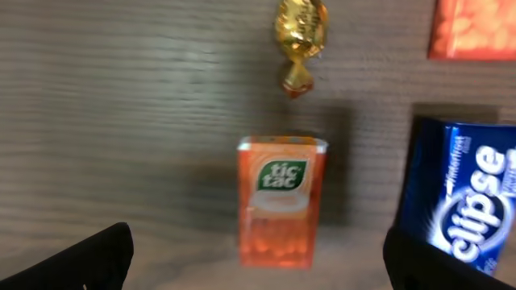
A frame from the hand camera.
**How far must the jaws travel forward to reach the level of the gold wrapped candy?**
0.042 metres in the pointing direction.

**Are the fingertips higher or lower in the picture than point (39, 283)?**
The fingertips are higher in the picture.

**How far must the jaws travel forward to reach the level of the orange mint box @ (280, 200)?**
0.019 metres in the pointing direction.

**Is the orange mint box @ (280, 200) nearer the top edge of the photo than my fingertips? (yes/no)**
Yes.

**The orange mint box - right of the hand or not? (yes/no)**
Yes.

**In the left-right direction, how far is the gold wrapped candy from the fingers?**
About 0.016 metres to the right.

